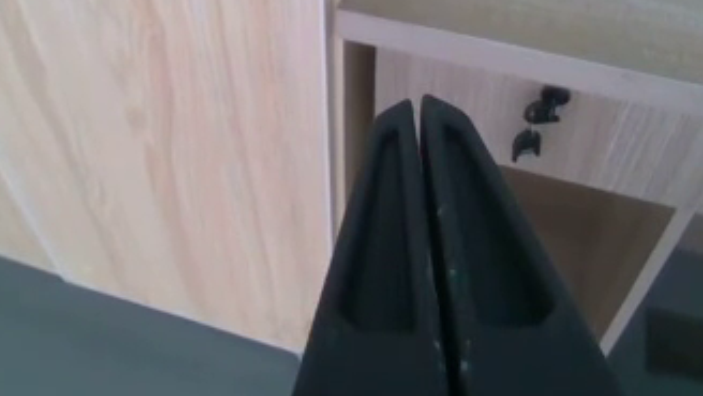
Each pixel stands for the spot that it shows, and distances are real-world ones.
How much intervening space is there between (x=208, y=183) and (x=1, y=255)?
449 millimetres

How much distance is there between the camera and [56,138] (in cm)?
70.1

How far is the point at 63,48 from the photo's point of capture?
0.604 m

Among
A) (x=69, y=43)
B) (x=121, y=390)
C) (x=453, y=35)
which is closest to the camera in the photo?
(x=453, y=35)

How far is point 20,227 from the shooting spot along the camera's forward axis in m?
0.862

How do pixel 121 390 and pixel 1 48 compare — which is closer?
pixel 1 48

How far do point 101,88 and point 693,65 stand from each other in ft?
1.604

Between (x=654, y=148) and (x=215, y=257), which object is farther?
(x=215, y=257)

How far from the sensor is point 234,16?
1.751 ft

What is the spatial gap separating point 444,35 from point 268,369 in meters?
0.542

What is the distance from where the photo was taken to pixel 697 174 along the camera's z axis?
0.534m

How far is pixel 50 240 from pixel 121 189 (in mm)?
184

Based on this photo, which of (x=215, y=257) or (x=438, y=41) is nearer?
(x=438, y=41)

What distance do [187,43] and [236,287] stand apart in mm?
355

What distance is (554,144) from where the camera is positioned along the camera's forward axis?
546mm

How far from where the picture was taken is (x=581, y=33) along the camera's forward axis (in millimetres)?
499

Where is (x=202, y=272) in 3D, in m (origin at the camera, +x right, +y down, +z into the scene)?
(-0.178, 0.088, 0.827)

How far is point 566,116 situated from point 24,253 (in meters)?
0.715

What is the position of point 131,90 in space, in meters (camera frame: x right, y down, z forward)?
(-0.200, -0.097, 0.623)

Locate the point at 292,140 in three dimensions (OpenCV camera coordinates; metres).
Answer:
(-0.055, -0.052, 0.622)

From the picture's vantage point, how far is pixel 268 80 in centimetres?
57.6

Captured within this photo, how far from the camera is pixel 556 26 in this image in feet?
1.645

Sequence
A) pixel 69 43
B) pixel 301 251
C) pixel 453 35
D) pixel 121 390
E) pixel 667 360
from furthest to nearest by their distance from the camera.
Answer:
pixel 667 360
pixel 121 390
pixel 301 251
pixel 69 43
pixel 453 35
